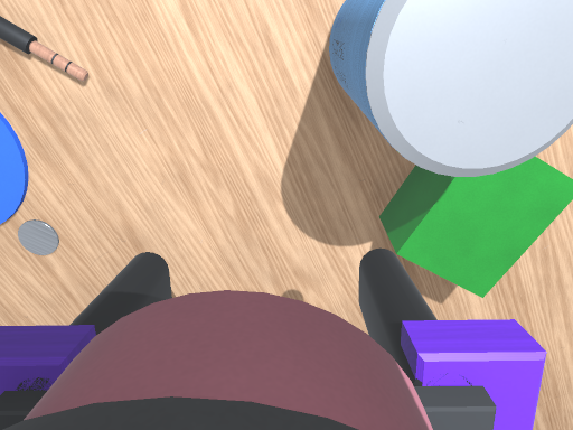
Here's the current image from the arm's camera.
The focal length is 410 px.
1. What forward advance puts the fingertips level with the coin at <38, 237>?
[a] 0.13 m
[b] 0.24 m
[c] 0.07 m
[a]
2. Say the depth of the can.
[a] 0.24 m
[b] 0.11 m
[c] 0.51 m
[b]
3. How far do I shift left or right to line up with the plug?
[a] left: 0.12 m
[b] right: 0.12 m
[a]
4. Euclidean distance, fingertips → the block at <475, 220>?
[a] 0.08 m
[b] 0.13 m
[b]
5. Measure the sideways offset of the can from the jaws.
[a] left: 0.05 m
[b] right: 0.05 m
[b]
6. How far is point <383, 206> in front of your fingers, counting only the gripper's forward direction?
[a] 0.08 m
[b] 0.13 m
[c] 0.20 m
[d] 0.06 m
[b]
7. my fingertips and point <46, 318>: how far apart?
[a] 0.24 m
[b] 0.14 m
[a]
